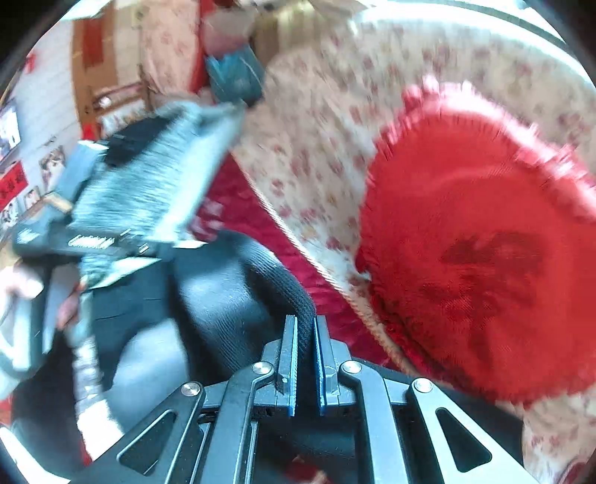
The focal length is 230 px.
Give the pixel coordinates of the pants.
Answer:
[283,287]

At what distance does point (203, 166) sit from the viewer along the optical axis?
363 mm

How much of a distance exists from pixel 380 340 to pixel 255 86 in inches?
36.82

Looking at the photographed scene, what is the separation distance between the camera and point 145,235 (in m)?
0.300

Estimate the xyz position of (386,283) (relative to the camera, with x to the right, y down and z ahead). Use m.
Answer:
(0.102, 0.024, 0.258)

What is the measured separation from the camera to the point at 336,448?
8.9 cm

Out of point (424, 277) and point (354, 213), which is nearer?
point (424, 277)

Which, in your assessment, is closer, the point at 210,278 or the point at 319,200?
the point at 210,278

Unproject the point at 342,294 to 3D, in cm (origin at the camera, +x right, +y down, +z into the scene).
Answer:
(5.2, 3.8, 28.0)

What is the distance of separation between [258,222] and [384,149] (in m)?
0.222

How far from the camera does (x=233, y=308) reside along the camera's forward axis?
0.134 m

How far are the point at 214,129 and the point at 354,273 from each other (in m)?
0.417

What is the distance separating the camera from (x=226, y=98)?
0.667m

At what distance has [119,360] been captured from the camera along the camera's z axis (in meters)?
0.115

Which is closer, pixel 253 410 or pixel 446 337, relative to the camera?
pixel 253 410

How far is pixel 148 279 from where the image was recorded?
16.3cm

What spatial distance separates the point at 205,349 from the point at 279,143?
0.486 meters

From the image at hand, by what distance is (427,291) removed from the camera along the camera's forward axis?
0.687ft
